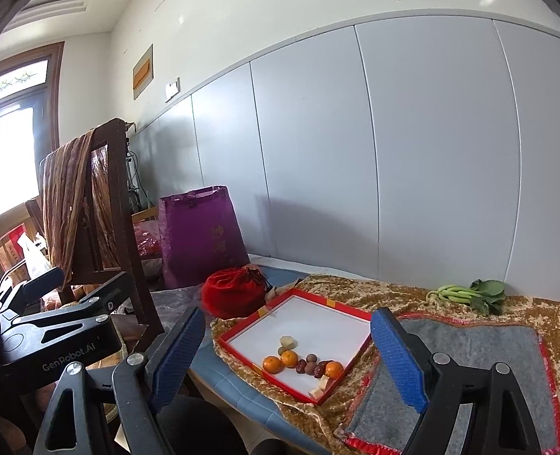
Prompt: Out of point (205, 291) and point (149, 75), which one is the farther away?
Response: Given point (205, 291) and point (149, 75), the farther one from the lens is point (149, 75).

Prompt: Compare the depth of point (486, 180) and point (235, 416); which is closer to the camera?
Response: Between point (486, 180) and point (235, 416), the one that comes first in depth is point (486, 180).

Prompt: Of point (245, 100) and point (239, 353), which is a longer way from the camera?
Response: Between point (239, 353) and point (245, 100), the one that lies farther from the camera is point (245, 100).

Prompt: Along the viewing direction, how far away is point (343, 67)? Round it.
Response: The distance between the camera and point (343, 67) comes out to 54 cm.

